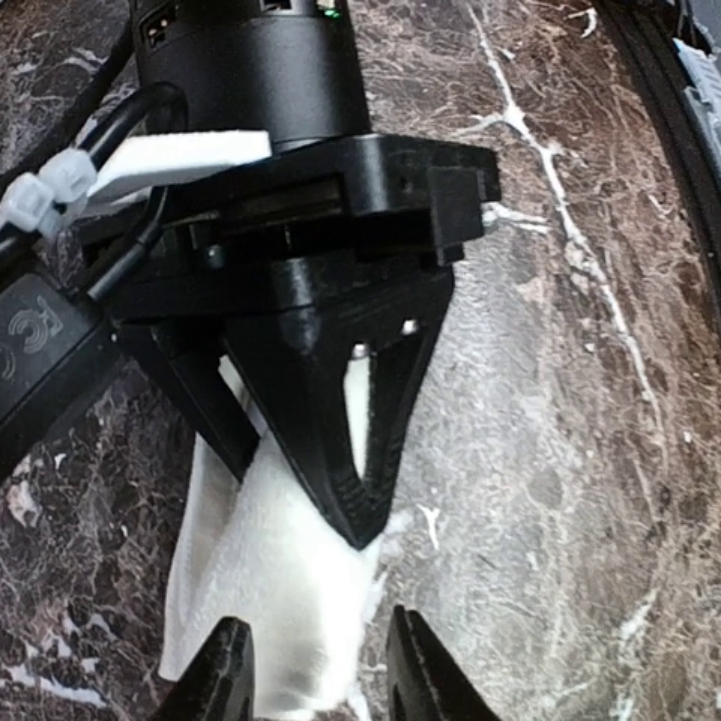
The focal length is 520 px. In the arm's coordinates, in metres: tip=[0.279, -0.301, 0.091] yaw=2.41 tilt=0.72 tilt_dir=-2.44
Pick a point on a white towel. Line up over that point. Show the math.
White towel: at (259, 559)
Going straight down, the gripper lands at: (306, 609)
Gap right in the image ~ -0.012 m
Gap up in the image ~ 0.013 m
Image right, in the arm's axes = (cos(yaw), sin(yaw)) = (cos(2.41), sin(2.41)) = (-0.744, 0.668)
Image up, in the arm's axes = (-sin(yaw), cos(yaw)) = (-0.668, -0.744)
Move = gap right * image right + gap up * image up = -0.012 * (-0.744, 0.668) + 0.013 * (-0.668, -0.744) = (0.000, -0.018) m
New position = tip + move = (0.279, -0.301) + (0.000, -0.018) = (0.279, -0.319) m
Length of the move = sqrt(0.000**2 + (-0.018)**2) = 0.018 m
Lined up before moving (within 0.02 m)? 0.018 < 0.02, so yes
